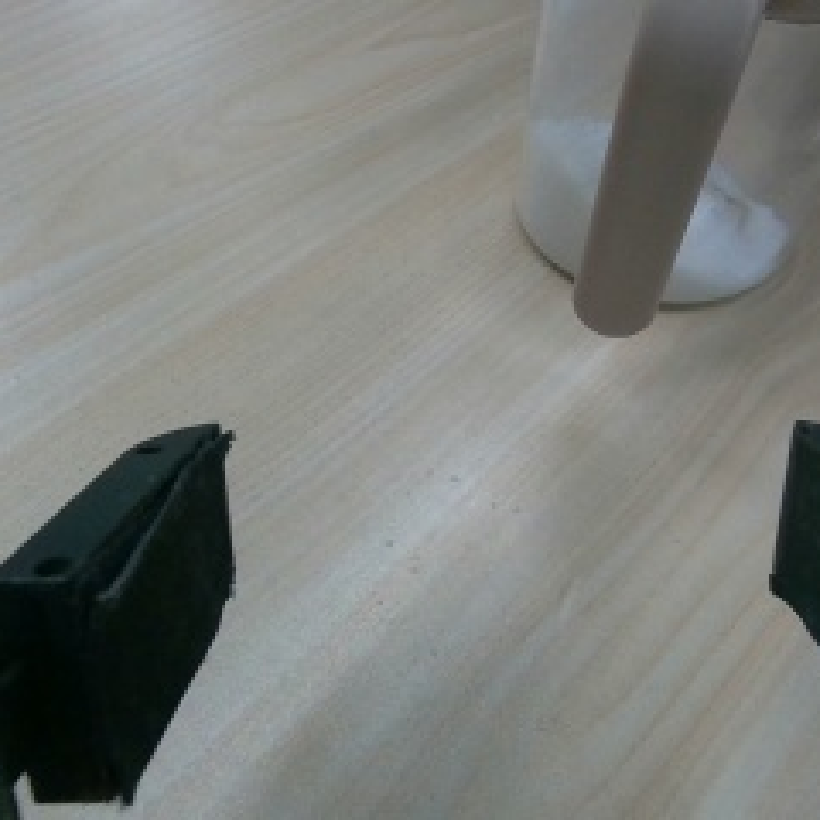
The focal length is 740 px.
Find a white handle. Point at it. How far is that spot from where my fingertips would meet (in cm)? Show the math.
Where the fingertips would meet: pixel (510, 459), depth ≈ 11.4 cm
White handle: pixel (626, 275), depth ≈ 14.5 cm
Ahead = object depth − fingertip depth = 14.5 − 11.4 = 3.1 cm
Right of the fingertips ≈ 2.6 cm
Down from the fingertips ≈ -3.4 cm
Total distance = √(ahead² + right² + down²) = √(3.1² + 2.6² + (-3.4)²) = 5.3 cm
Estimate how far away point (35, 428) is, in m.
0.164
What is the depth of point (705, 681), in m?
0.137
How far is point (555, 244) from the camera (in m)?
0.197
